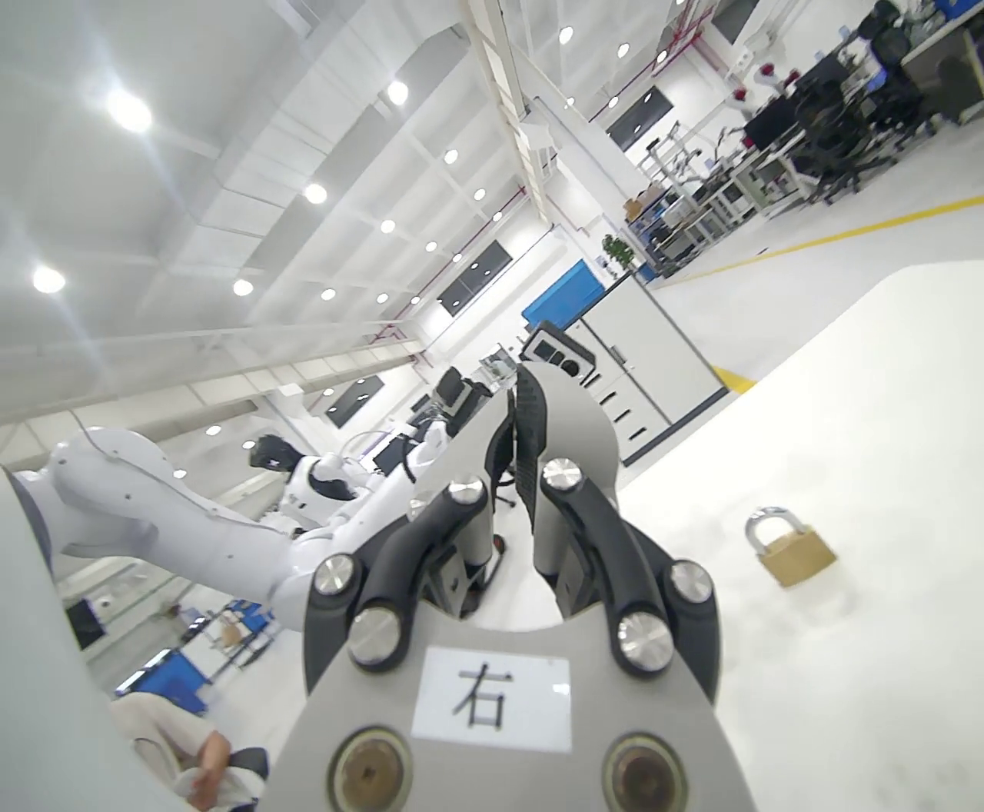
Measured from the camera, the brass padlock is 9.8 inches away.
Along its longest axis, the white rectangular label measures 0.9 inches.
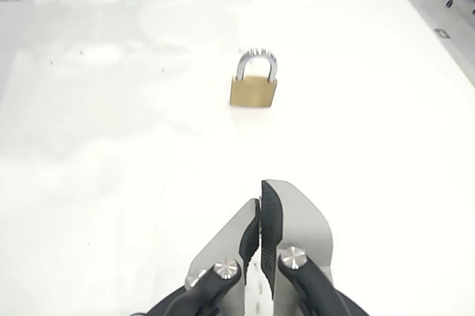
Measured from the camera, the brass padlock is 10.0 inches away.
